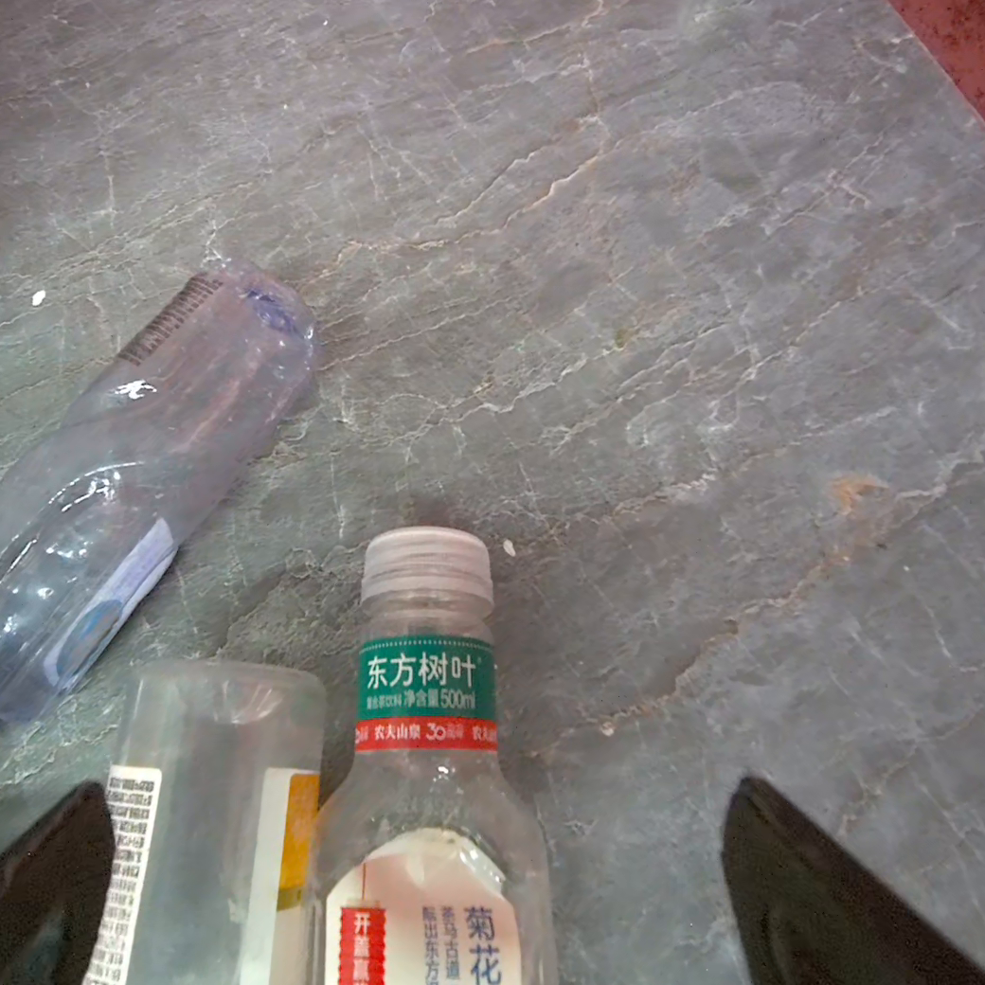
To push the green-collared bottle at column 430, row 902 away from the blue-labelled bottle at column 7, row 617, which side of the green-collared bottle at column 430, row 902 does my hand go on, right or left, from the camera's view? Left
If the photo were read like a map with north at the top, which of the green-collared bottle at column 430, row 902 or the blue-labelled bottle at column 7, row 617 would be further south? The green-collared bottle
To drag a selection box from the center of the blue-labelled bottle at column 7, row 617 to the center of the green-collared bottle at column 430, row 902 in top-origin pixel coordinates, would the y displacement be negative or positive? Positive
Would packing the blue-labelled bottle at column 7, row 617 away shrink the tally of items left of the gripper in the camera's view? Yes
